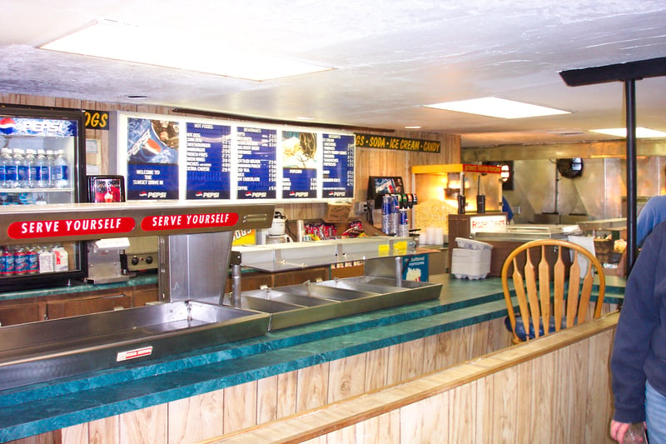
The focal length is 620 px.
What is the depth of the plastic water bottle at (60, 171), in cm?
518.0
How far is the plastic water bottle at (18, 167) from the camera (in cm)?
495.1
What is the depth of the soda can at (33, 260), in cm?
498.0
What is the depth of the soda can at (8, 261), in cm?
487.5
